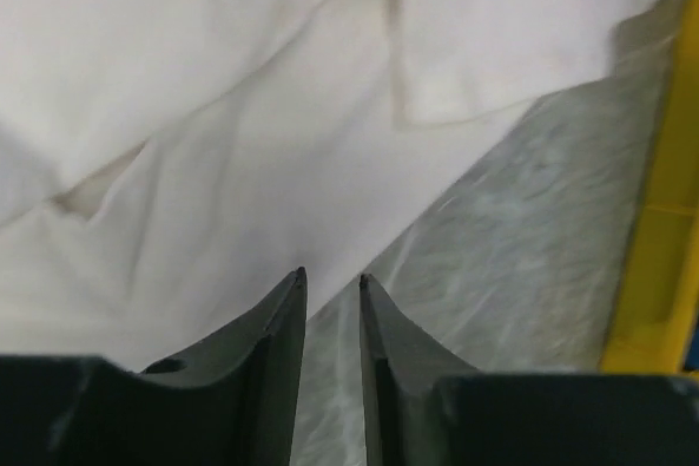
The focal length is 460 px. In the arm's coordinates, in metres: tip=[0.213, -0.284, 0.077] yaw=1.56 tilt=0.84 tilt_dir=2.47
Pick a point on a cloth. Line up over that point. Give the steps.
Cloth: pixel (212, 118)
Spot straight below the gripper: (253, 236)
Error right in the image ≈ -0.016 m
Error up in the image ≈ 0.050 m
Image right, in the arm's axes = (cos(yaw), sin(yaw)) = (cos(1.56), sin(1.56)) = (0.011, 1.000)
Image up, in the arm's axes = (-sin(yaw), cos(yaw)) = (-1.000, 0.011)
Move = error right × image right + error up × image up = -0.016 × (0.011, 1.000) + 0.050 × (-1.000, 0.011) = (-0.050, -0.015) m
Target = tip + move = (0.213, -0.284) + (-0.050, -0.015) = (0.163, -0.299) m
Distance to move = √((-0.050)² + (-0.015)²) = 0.052 m
Lined up before moving (within 0.02 m)? 0.052 ≥ 0.02, so no
